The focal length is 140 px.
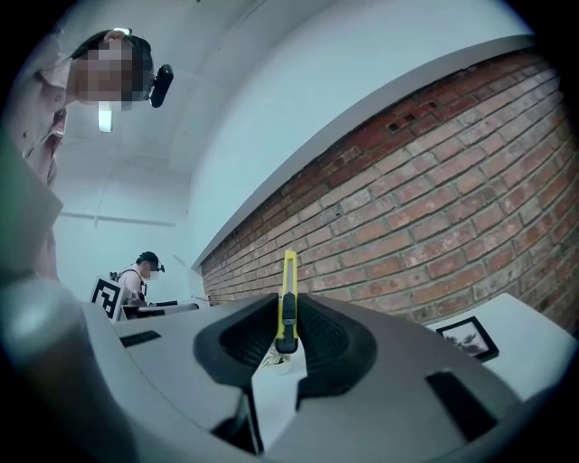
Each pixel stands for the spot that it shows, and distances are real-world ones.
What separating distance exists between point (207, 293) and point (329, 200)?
1801 millimetres

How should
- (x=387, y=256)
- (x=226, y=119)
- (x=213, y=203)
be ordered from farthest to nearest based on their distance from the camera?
(x=226, y=119)
(x=213, y=203)
(x=387, y=256)

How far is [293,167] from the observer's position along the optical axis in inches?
20.97

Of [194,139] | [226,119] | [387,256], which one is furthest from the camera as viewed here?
[194,139]

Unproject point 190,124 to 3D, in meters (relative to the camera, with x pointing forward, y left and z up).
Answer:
(1.349, 1.393, 1.463)

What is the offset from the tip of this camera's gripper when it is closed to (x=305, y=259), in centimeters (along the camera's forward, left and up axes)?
(45.4, -6.8, -7.1)

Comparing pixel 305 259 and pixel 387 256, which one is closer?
pixel 387 256

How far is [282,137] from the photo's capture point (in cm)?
50.3

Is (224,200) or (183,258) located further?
(183,258)

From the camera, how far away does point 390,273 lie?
34.6 centimetres

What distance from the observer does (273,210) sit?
2.354 feet

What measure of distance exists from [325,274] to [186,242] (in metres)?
2.11

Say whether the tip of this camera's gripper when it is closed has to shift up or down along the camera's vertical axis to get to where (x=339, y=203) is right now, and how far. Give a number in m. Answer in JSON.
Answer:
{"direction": "up", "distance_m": 0.147}

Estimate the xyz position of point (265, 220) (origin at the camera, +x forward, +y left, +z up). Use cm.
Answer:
(76.1, 14.3, 5.3)

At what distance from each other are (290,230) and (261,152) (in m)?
0.41

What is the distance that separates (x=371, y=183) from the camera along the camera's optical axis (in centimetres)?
40.3

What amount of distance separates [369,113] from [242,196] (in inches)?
25.76

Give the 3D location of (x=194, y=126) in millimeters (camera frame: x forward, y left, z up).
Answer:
(1397, 1360, 1456)

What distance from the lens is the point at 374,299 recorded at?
0.36 metres

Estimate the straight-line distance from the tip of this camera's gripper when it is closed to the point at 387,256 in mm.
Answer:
392

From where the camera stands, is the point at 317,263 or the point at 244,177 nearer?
the point at 317,263

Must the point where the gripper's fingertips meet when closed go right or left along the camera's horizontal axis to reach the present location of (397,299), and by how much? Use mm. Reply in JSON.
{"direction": "right", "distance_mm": 327}

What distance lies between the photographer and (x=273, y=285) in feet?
2.23

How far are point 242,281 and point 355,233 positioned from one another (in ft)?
2.67

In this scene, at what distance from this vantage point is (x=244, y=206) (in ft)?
2.30

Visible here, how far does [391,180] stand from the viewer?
0.36 metres

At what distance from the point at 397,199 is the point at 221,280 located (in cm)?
140.4
